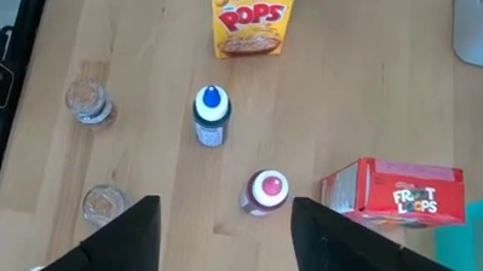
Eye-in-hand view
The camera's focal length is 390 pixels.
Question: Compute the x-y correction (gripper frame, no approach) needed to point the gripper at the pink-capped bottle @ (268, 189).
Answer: Right 5 centimetres / down 8 centimetres

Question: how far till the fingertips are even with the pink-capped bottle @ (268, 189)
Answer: 18 centimetres

